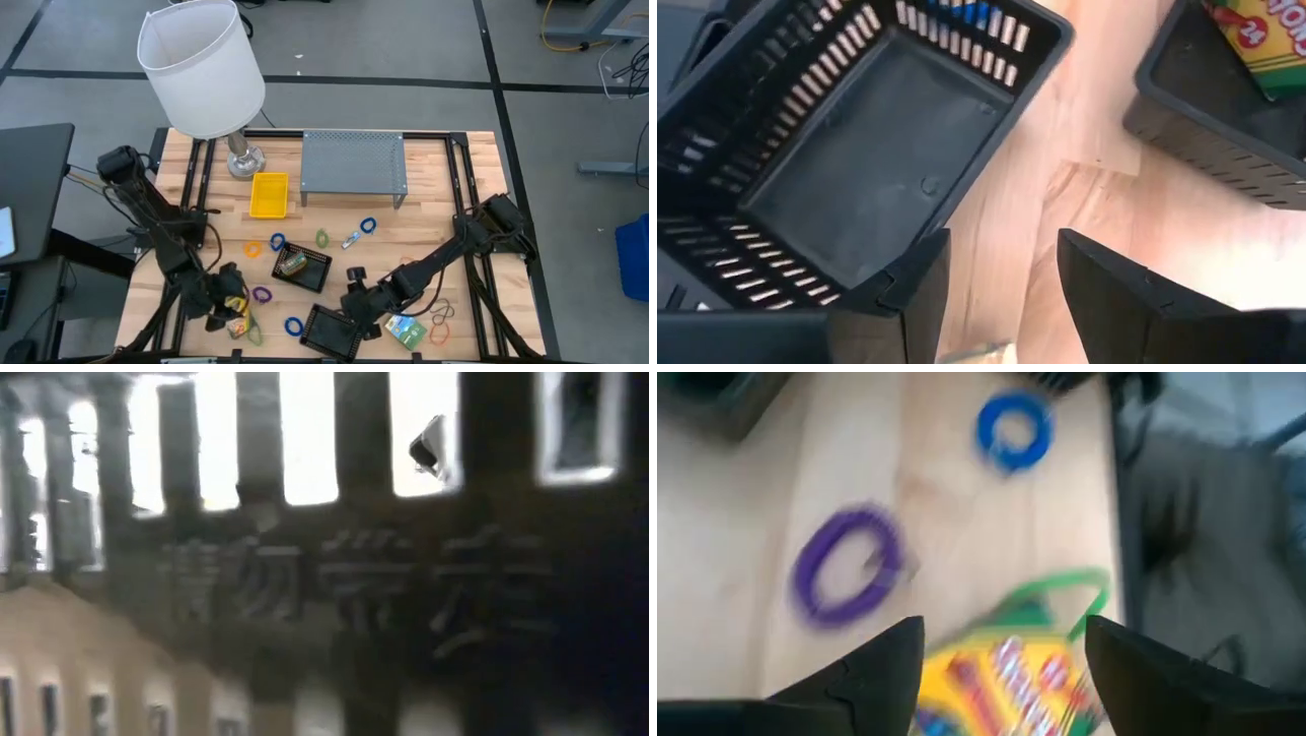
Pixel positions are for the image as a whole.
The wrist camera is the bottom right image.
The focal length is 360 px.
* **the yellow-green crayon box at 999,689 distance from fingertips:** 57 millimetres
